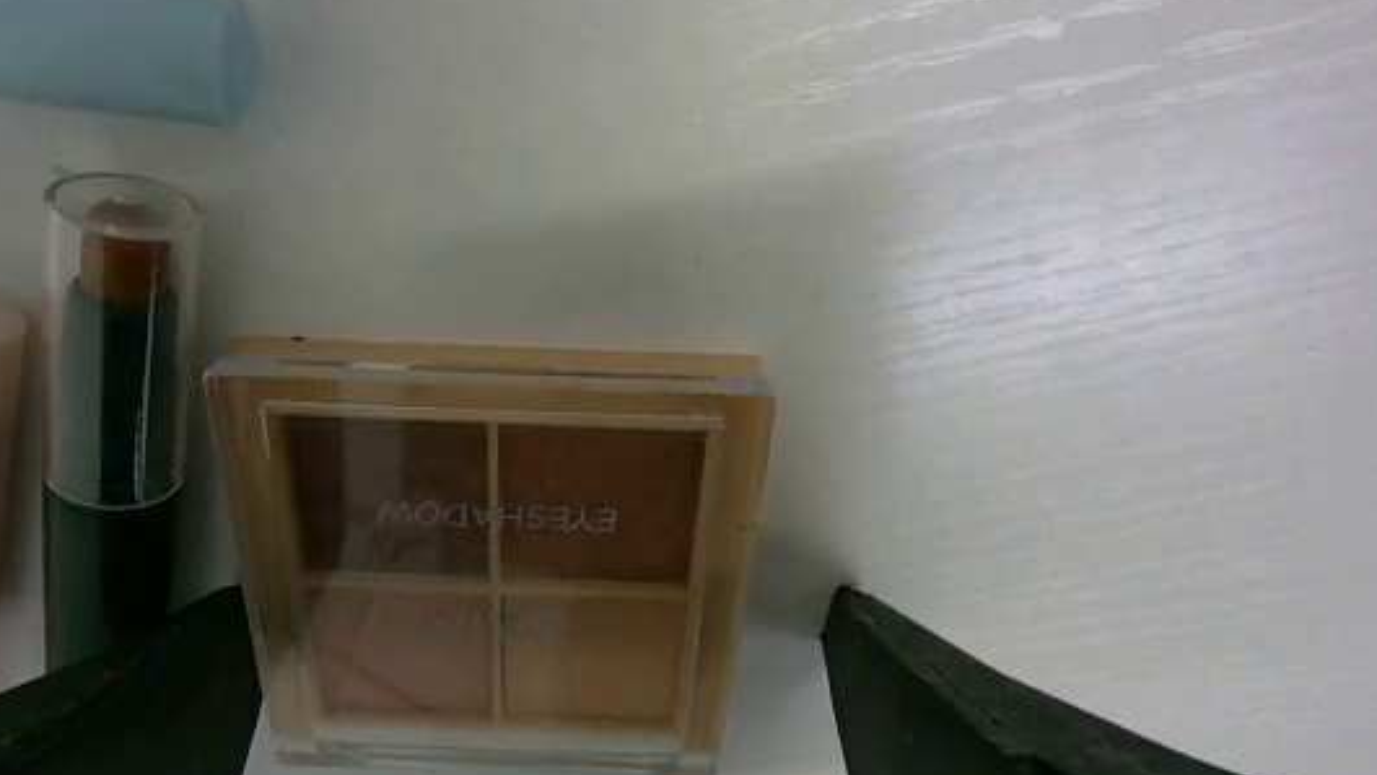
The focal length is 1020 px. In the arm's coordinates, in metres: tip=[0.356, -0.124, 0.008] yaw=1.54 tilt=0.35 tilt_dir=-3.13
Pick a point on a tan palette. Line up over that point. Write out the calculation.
Tan palette: at (496, 543)
Spot straight below the gripper: (544, 607)
Error right in the image ≈ -0.005 m
Error up in the image ≈ 0.016 m
Image right, in the arm's axes = (cos(yaw), sin(yaw)) = (cos(1.54), sin(1.54)) = (0.031, 1.000)
Image up, in the arm's axes = (-sin(yaw), cos(yaw)) = (-1.000, 0.031)
Move = error right × image right + error up × image up = -0.005 × (0.031, 1.000) + 0.016 × (-1.000, 0.031) = (-0.016, -0.005) m
Goal = tip + move = (0.356, -0.124) + (-0.016, -0.005) = (0.340, -0.129) m
Distance to move = √((-0.016)² + (-0.005)²) = 0.017 m
Lined up before the move (within 0.02 m)? 0.017 < 0.02, so yes
